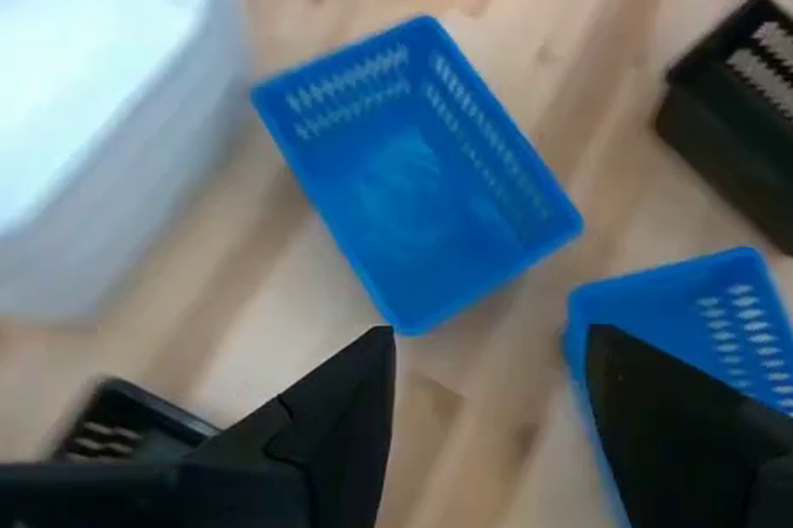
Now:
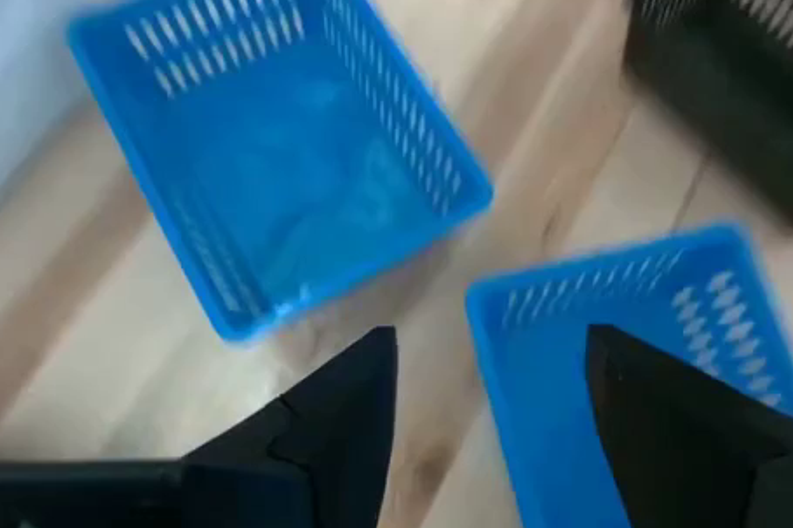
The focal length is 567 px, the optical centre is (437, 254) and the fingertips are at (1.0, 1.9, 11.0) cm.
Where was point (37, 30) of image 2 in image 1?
[224, 88]
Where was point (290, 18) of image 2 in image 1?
[402, 83]
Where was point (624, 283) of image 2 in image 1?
[669, 291]
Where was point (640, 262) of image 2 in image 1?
[680, 275]
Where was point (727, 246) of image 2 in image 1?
[747, 264]
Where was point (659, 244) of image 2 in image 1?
[700, 262]
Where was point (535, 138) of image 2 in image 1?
[588, 180]
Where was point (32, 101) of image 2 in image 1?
[209, 144]
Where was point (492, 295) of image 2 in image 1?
[585, 300]
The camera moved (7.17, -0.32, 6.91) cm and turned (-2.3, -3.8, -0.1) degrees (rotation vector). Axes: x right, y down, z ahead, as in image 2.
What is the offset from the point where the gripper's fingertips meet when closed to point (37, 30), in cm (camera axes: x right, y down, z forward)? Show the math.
Same point in image 1: (224, 88)
Lens distortion: small
With the camera's turn undone = (224, 88) rotated by (2.3, 3.8, 0.1) degrees = (264, 67)
Shift in x = 264 - 37 = 227 px
Pixels from centre = 264 - 437 = -173 px
Depth = (focal length × move right - pixels from centre × move ahead) / shift = (567 × 7.17 - (-173) × 6.91) / 227 = (4065.39 - (-1195.43)) / 227 = 5260.82 / 227 = 23.2 cm
Right of the camera ≈ -16.6 cm
Down from the camera ≈ -9.3 cm
Offset = (right, down, depth) - fingertips = (-16.6, -9.3, 23.2) - (1.0, 1.9, 11.0) = (-17.6, -11.2, 12.2) cm
Between the fingers? no
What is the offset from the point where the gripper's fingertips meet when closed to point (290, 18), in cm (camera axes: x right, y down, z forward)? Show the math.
Same point in image 1: (402, 83)
Lens distortion: small
With the camera's turn undone = (402, 83) rotated by (2.3, 3.8, 0.1) degrees = (440, 58)
Shift in x = 440 - 290 = 150 px
Pixels from centre = 440 - 437 = 3 px
Depth = (focal length × move right - pixels from centre × move ahead) / shift = (567 × 7.17 - 3 × 6.91) / 150 = (4065.39 - 20.73) / 150 = 4044.66 / 150 = 27.0 cm
Right of the camera ≈ -7.1 cm
Down from the camera ≈ -11.4 cm
Offset = (right, down, depth) - fingertips = (-7.1, -11.4, 27.0) - (1.0, 1.9, 11.0) = (-8.1, -13.3, 16.0) cm
Between the fingers? no
